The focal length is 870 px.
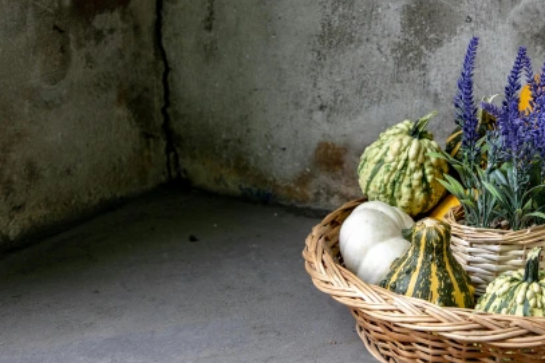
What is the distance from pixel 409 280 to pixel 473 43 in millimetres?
705

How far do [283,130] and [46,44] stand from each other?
0.96 metres

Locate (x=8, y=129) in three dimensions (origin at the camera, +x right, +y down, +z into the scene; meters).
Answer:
(-0.94, -0.19, 3.24)

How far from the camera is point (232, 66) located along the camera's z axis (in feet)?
11.8

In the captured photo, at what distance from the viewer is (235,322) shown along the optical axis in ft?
8.91

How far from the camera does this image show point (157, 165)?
3.87 meters

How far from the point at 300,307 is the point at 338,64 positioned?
1016 mm

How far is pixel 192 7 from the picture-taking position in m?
3.64

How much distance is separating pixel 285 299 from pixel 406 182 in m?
0.56

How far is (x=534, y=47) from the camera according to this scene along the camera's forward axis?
9.53 ft

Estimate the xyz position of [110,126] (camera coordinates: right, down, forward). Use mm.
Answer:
(-653, -225, 3622)

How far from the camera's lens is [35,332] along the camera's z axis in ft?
8.82

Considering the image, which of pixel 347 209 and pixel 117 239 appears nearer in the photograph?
pixel 347 209

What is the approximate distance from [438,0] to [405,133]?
619 millimetres

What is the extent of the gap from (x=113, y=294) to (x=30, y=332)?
32cm

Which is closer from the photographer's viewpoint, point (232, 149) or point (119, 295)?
point (119, 295)

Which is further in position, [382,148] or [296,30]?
[296,30]

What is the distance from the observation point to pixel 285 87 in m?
3.48

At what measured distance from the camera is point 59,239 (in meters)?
3.40

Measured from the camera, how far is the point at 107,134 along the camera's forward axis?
3615 millimetres

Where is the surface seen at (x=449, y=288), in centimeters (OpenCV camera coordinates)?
(44, 27, 216)
